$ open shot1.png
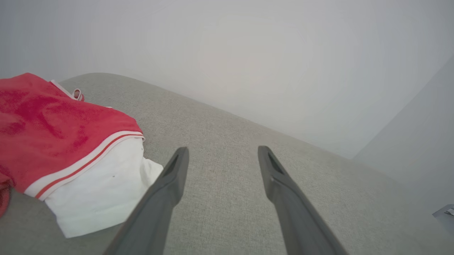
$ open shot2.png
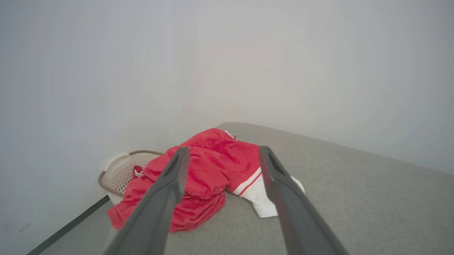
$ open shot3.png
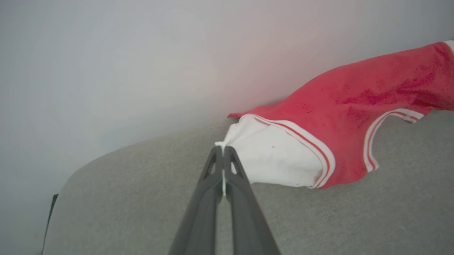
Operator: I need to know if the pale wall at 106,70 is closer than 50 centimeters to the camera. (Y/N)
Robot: Y
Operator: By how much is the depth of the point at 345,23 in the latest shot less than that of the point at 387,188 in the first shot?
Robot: 6.2 centimeters
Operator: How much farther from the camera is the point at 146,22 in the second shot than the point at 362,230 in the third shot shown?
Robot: 48.1 centimeters
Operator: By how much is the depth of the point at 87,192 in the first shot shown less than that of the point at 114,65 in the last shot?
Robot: 9.2 centimeters
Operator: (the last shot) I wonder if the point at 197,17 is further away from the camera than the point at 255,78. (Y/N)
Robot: N
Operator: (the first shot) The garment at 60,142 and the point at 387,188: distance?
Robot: 59.6 centimeters
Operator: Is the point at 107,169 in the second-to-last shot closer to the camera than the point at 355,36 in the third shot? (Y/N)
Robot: N
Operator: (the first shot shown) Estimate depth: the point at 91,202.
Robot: 18.2 centimeters
